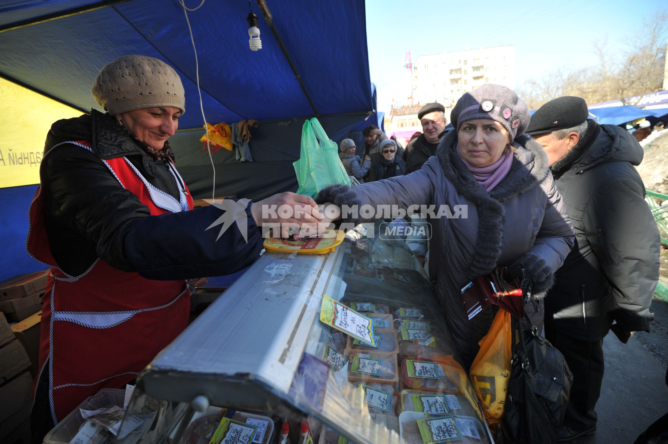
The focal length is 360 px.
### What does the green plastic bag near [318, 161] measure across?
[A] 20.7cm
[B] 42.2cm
[A]

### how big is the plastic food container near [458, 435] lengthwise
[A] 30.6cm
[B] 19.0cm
[B]

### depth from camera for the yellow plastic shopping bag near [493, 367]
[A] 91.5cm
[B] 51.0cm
[A]

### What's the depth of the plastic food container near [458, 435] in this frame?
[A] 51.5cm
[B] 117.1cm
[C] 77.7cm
[C]

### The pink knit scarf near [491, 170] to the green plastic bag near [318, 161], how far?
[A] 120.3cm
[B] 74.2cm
[B]

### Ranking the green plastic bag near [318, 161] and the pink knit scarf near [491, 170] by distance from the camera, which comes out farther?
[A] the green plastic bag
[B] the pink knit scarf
[A]

